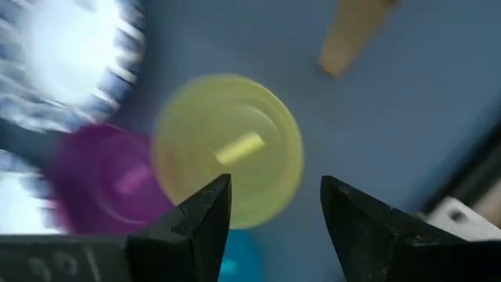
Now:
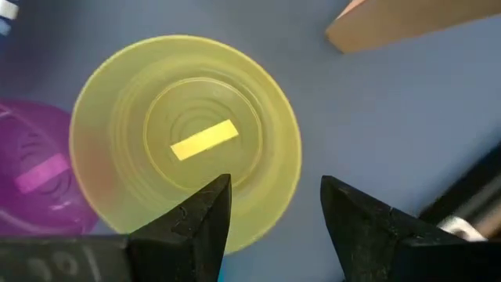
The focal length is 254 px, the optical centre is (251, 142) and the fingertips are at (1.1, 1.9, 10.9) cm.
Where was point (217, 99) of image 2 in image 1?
[247, 118]
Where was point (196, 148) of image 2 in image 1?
[234, 156]
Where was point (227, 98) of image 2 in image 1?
[254, 117]
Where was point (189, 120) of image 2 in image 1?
[227, 134]
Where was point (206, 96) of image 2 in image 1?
[239, 117]
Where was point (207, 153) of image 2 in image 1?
[241, 157]
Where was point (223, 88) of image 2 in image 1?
[251, 110]
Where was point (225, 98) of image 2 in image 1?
[253, 118]
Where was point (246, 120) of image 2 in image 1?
[269, 133]
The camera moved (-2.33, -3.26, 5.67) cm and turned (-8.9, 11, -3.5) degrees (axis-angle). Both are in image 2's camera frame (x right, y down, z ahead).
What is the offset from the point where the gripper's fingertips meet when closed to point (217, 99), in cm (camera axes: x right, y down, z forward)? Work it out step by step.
Match in image 1: (247, 118)
Lens distortion: small
Without the rotation = (247, 118) rotated by (8.9, -11, 3.5) degrees = (199, 74)
Shift in y = 74 − 99 = -25 px
Pixels from centre = 74 − 142 = -68 px
Depth = (focal length × move down − pixels from centre × move ahead) ÷ shift = (254 × (-3.26) − (-68) × 5.67) ÷ (-25) = (-828.04 − (-385.56)) ÷ (-25) = -442.48 ÷ (-25) = 17.7 cm
Right of the camera = (x − centre x) × depth ÷ focal length = (217 − 251) × 17.7 ÷ 254 = -2.4 cm
Down from the camera = (y − centre y) × depth ÷ focal length = (99 − 142) × 17.7 ÷ 254 = -3.0 cm
From the fingertips = (right, down, depth) − fingertips = (-2.4, -3.0, 17.7) − (1.1, 1.9, 10.9) = (-3.5, -4.9, 6.8) cm
Would the fingertips close on that exact spot? no
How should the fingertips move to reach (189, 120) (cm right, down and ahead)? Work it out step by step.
Match in image 1: (227, 134)
Lens distortion: small
Without the rotation = (227, 134) rotated by (8.9, -11, 3.5) degrees = (177, 90)
Shift in y = 90 − 120 = -30 px
Pixels from centre = 90 − 142 = -52 px
Depth = (focal length × move down − pixels from centre × move ahead) ÷ shift = (254 × (-3.26) − (-52) × 5.67) ÷ (-30) = (-828.04 − (-294.84)) ÷ (-30) = -533.2 ÷ (-30) = 17.8 cm
Right of the camera = (x − centre x) × depth ÷ focal length = (189 − 251) × 17.8 ÷ 254 = -4.3 cm
Down from the camera = (y − centre y) × depth ÷ focal length = (120 − 142) × 17.8 ÷ 254 = -1.5 cm
From the fingertips = (right, down, depth) − fingertips = (-4.3, -1.5, 17.8) − (1.1, 1.9, 10.9) = (-5.4, -3.4, 6.9) cm
Would the fingertips close on that exact spot? no
